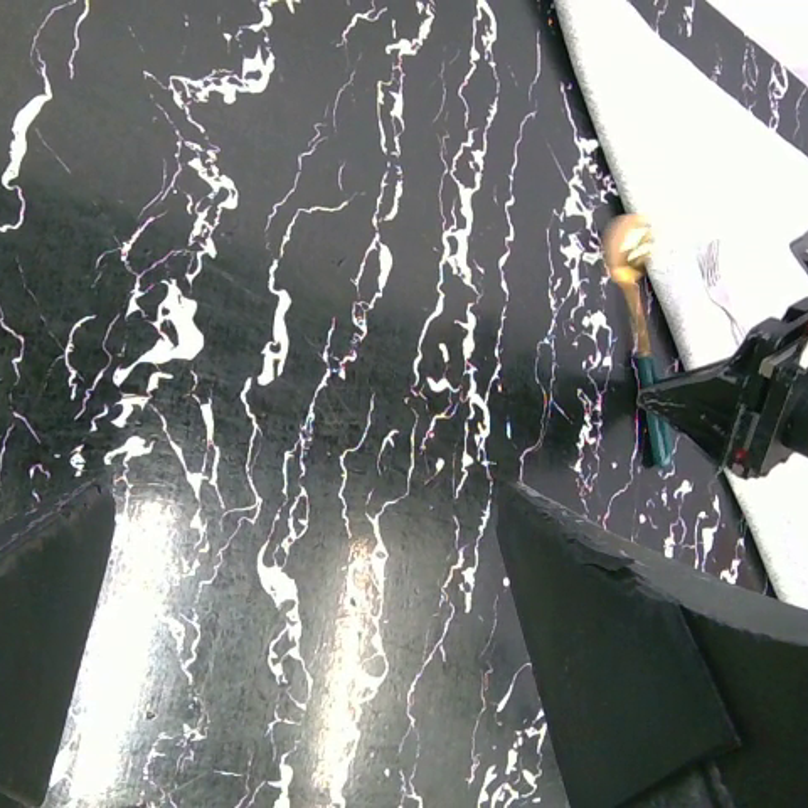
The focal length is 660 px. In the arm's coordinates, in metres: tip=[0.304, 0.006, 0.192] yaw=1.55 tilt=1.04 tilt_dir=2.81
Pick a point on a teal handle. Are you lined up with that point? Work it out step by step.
Teal handle: at (660, 438)
Going straight down, the gripper lands at: (134, 483)
Gap right in the image ≈ 0.383 m
Gap up in the image ≈ 0.035 m
Image right, in the arm's axes = (cos(yaw), sin(yaw)) = (cos(1.55), sin(1.55)) = (0.021, 1.000)
Image up, in the arm's axes = (-sin(yaw), cos(yaw)) = (-1.000, 0.021)
Move = gap right × image right + gap up × image up = 0.383 × (0.021, 1.000) + 0.035 × (-1.000, 0.021) = (-0.027, 0.384) m
New position = tip + move = (0.304, 0.006) + (-0.027, 0.384) = (0.277, 0.390) m
Length of the move = √((-0.027)² + 0.384²) = 0.385 m
Lined up (within 0.02 m)? 0.385 ≥ 0.02, so no
